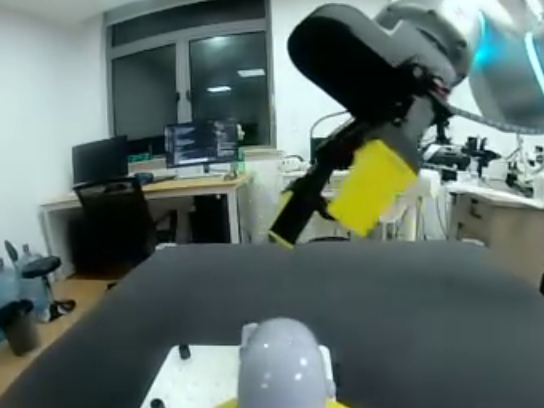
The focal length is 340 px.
<question>nearer the camera? the point at (232,204) or the earbud case near (280,402)</question>
<answer>earbud case near (280,402)</answer>
<question>I'm trying to figure out if the point at (45,53) or the point at (418,373) is closer to the camera. Which?</question>
<answer>point at (418,373)</answer>
<question>Does the point at (183,7) or the point at (402,212) sit farther from the camera?</question>
<answer>point at (183,7)</answer>
<question>Could you tell me how far apart the point at (183,7) and the earbud case near (280,402) really are? [m] Number only.</question>
<answer>3.5</answer>
